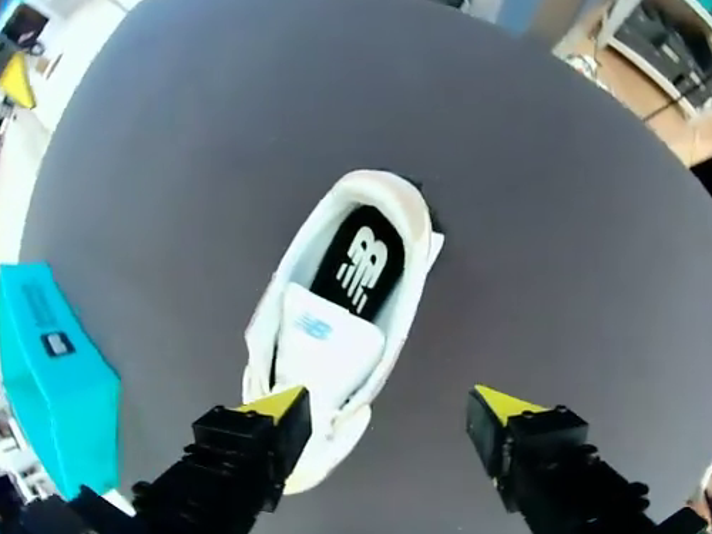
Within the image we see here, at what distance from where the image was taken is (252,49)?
11.75 inches

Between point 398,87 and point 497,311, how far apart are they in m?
0.240

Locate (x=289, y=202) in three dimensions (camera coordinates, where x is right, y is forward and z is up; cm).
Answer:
(-6.4, 27.8, 6.1)

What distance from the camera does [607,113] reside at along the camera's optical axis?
227 mm

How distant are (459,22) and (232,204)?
13.26 inches

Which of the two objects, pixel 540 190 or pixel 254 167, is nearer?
pixel 540 190

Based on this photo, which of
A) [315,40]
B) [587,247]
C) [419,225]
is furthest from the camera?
[315,40]

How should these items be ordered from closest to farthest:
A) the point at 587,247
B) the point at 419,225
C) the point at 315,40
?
the point at 419,225 → the point at 587,247 → the point at 315,40

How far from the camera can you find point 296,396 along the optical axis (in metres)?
0.092

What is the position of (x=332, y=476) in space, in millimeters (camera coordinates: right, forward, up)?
(-31, 262, -219)

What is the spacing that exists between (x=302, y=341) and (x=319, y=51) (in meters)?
0.311

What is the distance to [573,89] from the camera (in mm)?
235

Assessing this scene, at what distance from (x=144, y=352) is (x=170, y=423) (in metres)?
0.096

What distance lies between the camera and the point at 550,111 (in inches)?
9.45

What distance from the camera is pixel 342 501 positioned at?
259 millimetres

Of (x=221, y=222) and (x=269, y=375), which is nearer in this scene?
(x=269, y=375)

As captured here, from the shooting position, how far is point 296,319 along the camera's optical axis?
17.8cm

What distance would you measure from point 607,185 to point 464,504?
383 millimetres

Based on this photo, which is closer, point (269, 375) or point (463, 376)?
point (269, 375)

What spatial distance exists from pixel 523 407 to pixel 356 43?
0.365 metres

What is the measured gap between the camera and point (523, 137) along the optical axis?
0.245 m

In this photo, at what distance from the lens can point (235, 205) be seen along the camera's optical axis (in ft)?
0.946

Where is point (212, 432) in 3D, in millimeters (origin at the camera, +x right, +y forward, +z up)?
(-39, 64, -42)
